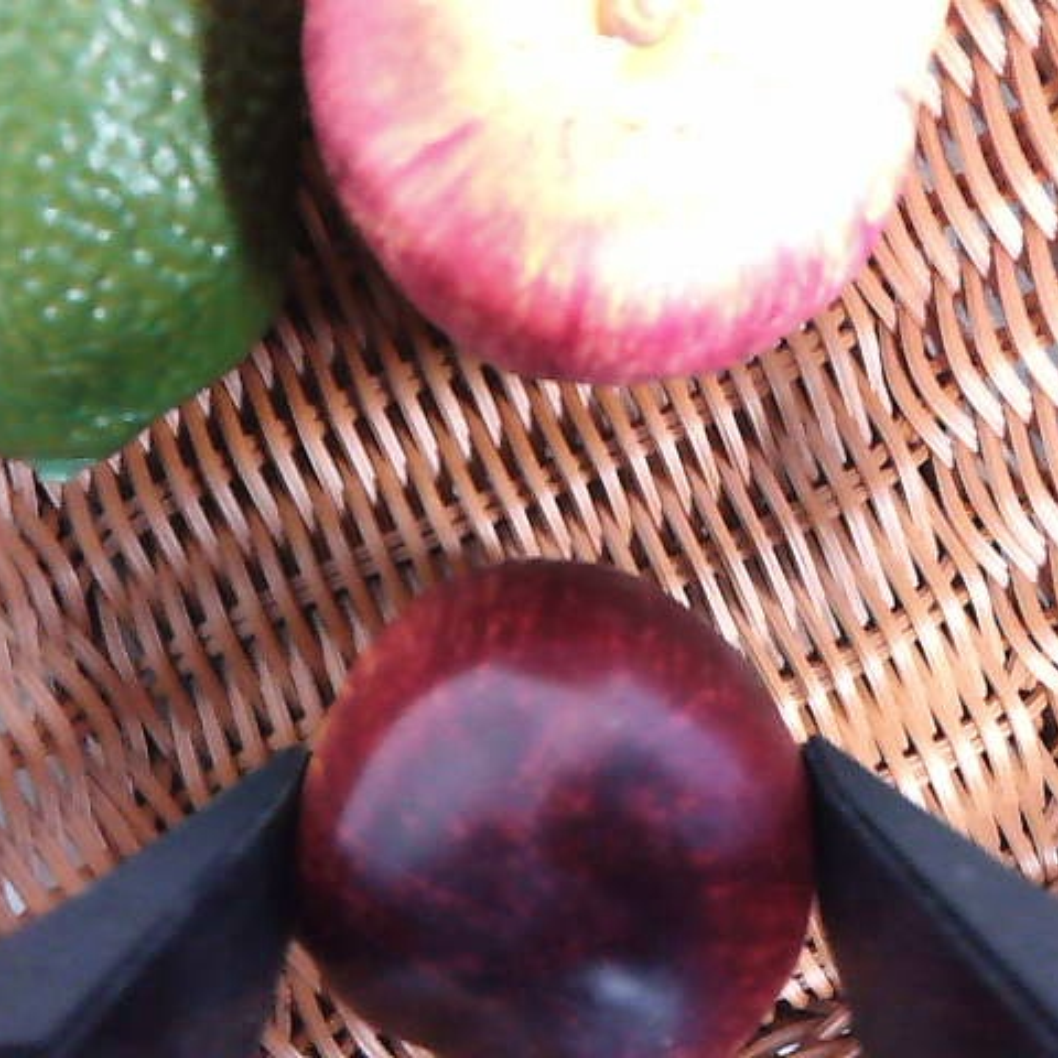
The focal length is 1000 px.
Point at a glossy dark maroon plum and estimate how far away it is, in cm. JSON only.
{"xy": [554, 854], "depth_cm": 9.5}
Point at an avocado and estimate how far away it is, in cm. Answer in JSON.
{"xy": [69, 175], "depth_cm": 10.6}
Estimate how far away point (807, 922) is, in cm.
10.7
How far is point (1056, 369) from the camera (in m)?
0.135
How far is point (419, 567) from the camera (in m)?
0.158
